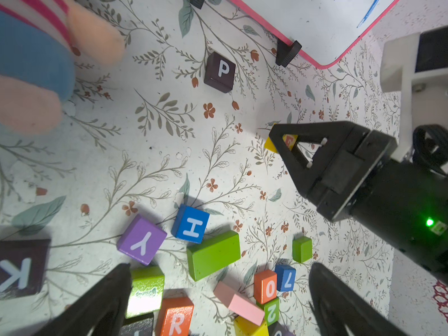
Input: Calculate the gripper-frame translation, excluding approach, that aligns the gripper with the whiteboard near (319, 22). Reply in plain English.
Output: I'd say 124 millimeters to the right and 134 millimeters up.
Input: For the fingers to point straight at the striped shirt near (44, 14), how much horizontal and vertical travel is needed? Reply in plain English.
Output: You'd go 90 millimeters to the left and 109 millimeters up.
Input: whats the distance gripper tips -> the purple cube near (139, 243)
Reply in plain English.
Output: It's 95 millimeters.
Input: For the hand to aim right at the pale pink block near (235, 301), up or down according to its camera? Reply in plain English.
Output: The gripper should go down.
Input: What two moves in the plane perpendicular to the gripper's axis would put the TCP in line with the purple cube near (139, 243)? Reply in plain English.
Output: The sideways and vertical offset from the gripper's axis to the purple cube near (139, 243) is 71 millimeters to the left and 36 millimeters down.
